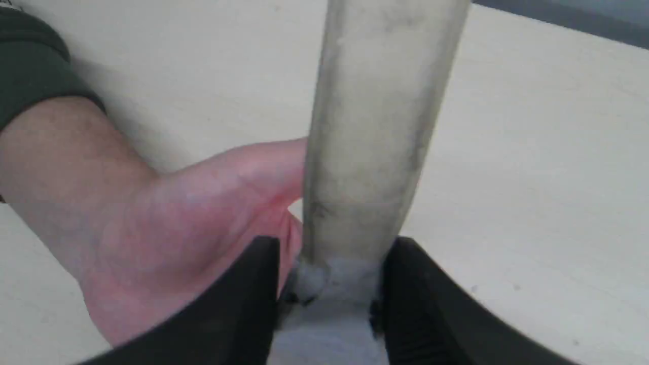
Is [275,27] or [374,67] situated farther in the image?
[275,27]

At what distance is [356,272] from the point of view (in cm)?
9.5

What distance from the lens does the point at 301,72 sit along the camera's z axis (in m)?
0.310

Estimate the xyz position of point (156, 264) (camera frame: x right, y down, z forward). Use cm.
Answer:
(-6.1, 3.4, 16.4)

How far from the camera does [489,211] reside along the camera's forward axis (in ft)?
0.905

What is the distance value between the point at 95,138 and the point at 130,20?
157mm

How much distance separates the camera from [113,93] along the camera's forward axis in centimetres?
31.4

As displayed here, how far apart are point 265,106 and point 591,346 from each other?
0.240m

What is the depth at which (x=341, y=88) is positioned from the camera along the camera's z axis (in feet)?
0.308

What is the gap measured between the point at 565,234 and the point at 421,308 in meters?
0.225

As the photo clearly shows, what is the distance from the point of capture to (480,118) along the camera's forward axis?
0.293m

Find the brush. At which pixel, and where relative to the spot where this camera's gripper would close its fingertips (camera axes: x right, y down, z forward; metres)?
[375,127], offset (0.008, -0.036, -0.026)

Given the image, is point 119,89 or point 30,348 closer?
point 30,348

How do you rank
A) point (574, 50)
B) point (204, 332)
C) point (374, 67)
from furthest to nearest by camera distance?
point (574, 50)
point (374, 67)
point (204, 332)

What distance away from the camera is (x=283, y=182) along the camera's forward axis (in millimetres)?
160

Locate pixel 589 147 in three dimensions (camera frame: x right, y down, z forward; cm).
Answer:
(16.5, -1.5, 28.4)

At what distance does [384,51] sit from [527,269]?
0.722 ft

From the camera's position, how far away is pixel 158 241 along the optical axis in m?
0.162
